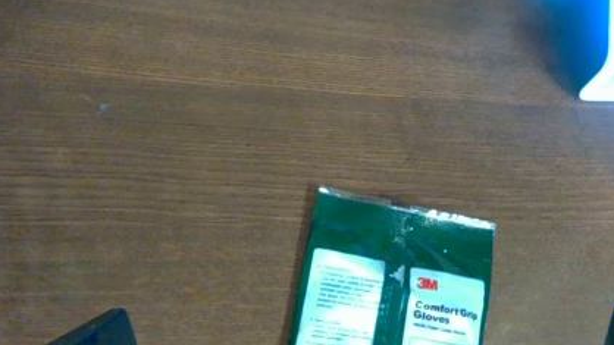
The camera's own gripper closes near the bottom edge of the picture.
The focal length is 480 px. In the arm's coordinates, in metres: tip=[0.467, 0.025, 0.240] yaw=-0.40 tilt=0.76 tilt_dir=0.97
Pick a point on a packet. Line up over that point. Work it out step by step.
Packet: at (391, 309)
Spot straight below the gripper: (306, 312)
Offset right in the picture ≈ 0.059 m
Offset up in the picture ≈ 0.003 m
Picture right, in the arm's axes = (cos(yaw), sin(yaw)) = (cos(-0.40), sin(-0.40)) = (0.921, -0.389)
Picture up, in the arm's axes = (-sin(yaw), cos(yaw)) = (0.389, 0.921)
Move = offset right × picture right + offset up × picture up = 0.059 × (0.921, -0.389) + 0.003 × (0.389, 0.921) = (0.056, -0.020) m
Target = tip + move = (0.467, 0.025) + (0.056, -0.020) = (0.523, 0.005) m
Length of the move = √(0.056² + (-0.020)²) = 0.059 m
Lined up already (within 0.02 m)? 0.059 ≥ 0.02, so no
